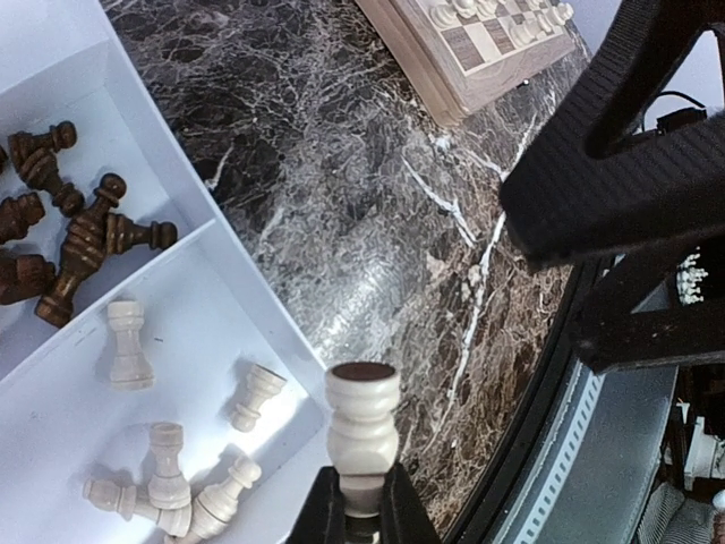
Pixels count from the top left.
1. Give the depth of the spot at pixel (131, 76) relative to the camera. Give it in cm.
10.3 centimeters
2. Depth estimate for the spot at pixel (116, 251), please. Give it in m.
0.119 meters
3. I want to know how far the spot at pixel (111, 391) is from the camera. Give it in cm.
12.2 centimeters
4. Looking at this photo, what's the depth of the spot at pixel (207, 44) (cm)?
15.4 centimeters
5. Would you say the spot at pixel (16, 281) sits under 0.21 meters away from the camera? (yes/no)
Yes
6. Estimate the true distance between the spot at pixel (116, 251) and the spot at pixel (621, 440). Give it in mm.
528 millimeters
